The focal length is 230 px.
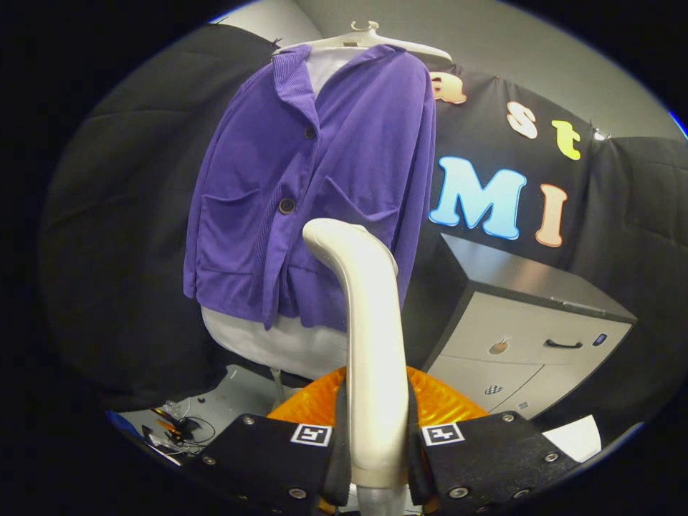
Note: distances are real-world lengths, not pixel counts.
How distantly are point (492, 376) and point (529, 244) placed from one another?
687 mm

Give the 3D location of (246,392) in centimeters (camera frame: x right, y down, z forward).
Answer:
(-58.2, 83.7, 102.4)

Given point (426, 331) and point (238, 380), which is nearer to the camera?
point (426, 331)

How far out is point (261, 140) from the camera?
0.302 meters

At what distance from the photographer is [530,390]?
34.3cm

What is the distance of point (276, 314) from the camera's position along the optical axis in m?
0.340

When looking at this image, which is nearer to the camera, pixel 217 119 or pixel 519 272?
pixel 519 272

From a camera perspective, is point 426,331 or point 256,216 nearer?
point 256,216

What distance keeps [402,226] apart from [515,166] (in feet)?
2.588

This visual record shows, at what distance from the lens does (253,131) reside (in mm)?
301

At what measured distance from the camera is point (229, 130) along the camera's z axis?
0.311 m

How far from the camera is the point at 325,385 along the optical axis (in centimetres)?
10.4

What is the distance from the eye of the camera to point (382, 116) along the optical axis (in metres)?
0.279

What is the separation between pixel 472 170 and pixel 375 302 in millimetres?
865

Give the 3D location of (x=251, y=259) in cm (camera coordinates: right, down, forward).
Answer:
(-14.0, 0.1, 33.7)

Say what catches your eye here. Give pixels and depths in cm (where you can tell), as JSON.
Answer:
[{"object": "small checkered sticker", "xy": [494, 389], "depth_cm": 35.8}, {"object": "black cloth wall", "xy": [634, 215]}, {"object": "plain grey wall", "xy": [520, 44]}, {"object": "grey drawer cabinet", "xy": [520, 336], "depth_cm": 29.5}, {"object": "dark handle", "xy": [556, 345], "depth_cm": 27.6}, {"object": "pale floor", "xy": [233, 402], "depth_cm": 93.7}]

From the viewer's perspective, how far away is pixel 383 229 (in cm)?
31.3

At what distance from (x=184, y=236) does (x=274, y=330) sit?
2.394ft
